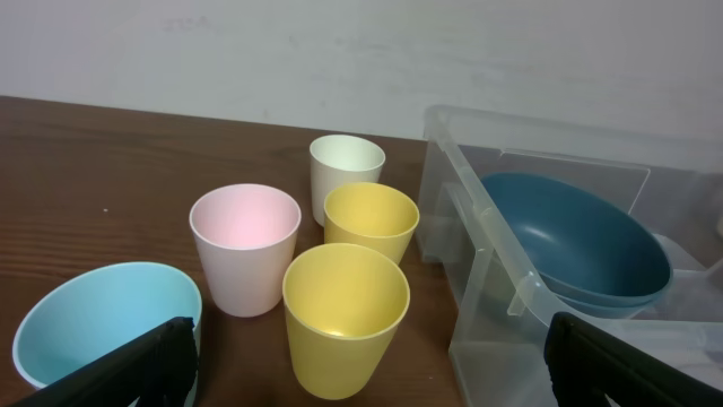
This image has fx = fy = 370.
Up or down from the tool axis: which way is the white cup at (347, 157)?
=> Shift down.
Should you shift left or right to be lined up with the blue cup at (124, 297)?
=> From what I can see, left.
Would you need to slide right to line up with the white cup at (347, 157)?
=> No
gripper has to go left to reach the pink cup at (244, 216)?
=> Yes
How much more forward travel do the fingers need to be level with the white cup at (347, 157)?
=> The white cup at (347, 157): 30.1 cm.
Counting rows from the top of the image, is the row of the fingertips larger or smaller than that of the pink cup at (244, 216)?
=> The row number is larger for the fingertips.
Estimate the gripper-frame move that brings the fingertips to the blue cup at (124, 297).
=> Using the gripper's own axes, the move from the fingertips to the blue cup at (124, 297) is 13.7 cm to the left, 6.8 cm down and 9.3 cm forward.
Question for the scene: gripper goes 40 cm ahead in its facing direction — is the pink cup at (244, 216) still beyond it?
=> No
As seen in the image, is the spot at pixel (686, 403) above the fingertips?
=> No.
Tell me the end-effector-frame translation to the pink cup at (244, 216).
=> Move the gripper 9.6 cm to the left, 6.6 cm down and 18.9 cm forward.
